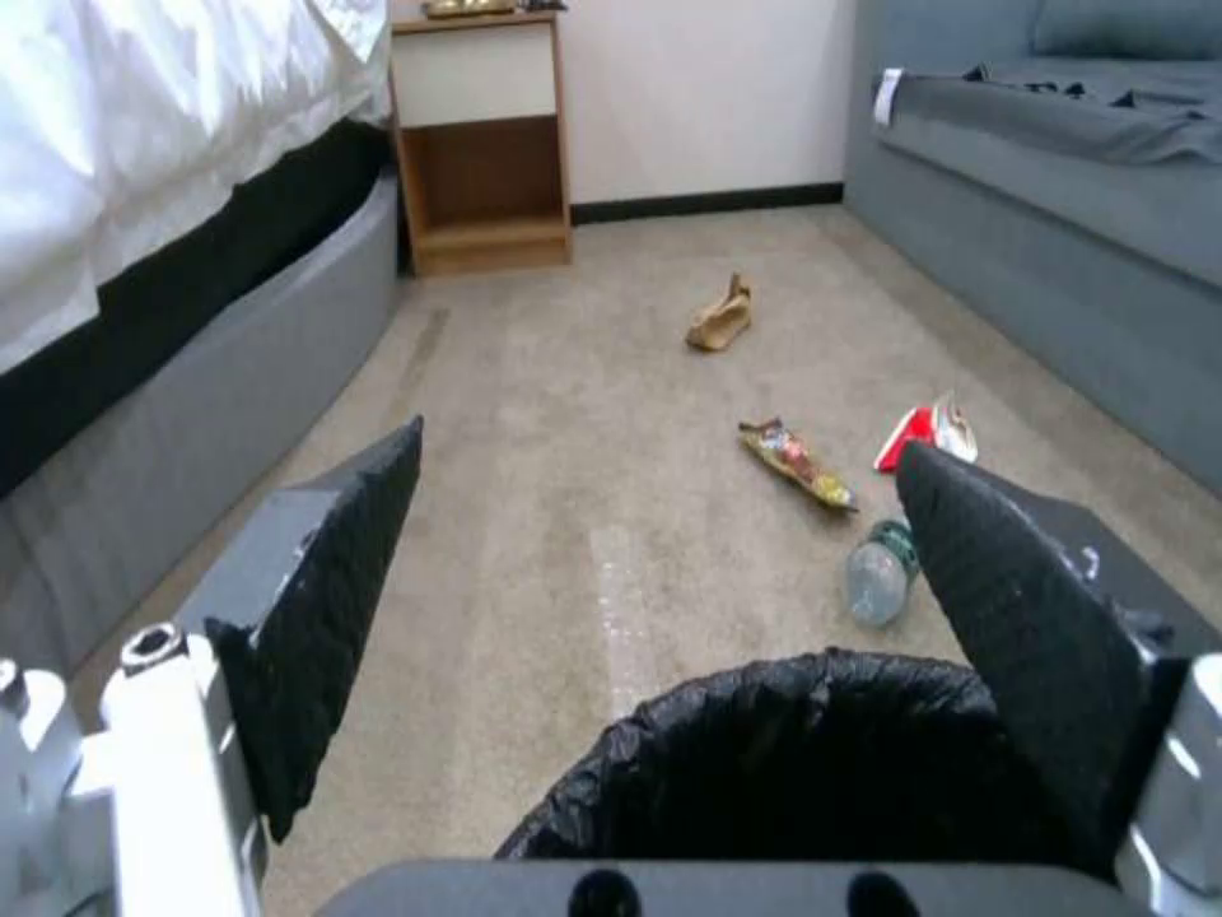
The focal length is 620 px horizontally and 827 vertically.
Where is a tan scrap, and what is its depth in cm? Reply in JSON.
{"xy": [722, 315], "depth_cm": 117.5}
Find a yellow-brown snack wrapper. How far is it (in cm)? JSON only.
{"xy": [797, 465], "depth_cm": 85.0}
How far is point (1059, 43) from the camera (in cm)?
146.1
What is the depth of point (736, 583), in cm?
69.7
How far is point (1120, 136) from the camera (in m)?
0.827
